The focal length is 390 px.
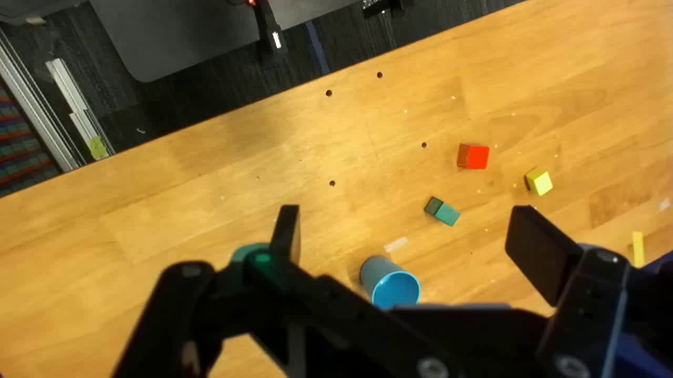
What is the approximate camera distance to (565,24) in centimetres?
62.2

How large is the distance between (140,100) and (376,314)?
55.04 inches

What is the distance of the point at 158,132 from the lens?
1.309m

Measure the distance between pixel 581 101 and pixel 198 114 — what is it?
1125 millimetres

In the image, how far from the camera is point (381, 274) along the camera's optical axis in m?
0.567

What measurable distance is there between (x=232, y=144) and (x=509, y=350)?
488 mm

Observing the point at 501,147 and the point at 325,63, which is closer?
the point at 501,147

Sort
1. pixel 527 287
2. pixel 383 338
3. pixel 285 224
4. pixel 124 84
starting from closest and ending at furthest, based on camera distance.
pixel 383 338 → pixel 285 224 → pixel 527 287 → pixel 124 84

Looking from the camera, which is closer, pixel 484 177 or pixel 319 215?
pixel 319 215

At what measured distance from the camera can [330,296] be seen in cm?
9.0

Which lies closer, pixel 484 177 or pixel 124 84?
pixel 484 177

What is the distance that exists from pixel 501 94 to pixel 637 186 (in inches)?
14.30

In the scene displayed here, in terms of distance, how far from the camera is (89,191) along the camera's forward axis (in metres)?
0.501

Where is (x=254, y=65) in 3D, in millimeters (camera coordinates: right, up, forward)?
(-291, 434, 1339)

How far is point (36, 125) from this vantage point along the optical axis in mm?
1157

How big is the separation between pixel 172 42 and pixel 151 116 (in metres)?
0.443

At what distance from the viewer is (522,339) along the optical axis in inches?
3.36

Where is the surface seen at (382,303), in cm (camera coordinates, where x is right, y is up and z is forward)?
(7.0, -18.1, 61.9)

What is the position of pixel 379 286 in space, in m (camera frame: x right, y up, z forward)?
(0.067, -0.155, 0.624)

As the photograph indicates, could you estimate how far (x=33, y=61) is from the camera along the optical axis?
116.9 cm

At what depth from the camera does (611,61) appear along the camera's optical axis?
66.0cm

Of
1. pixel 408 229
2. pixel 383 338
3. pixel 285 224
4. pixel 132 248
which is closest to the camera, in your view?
pixel 383 338

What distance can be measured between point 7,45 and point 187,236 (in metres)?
1.092
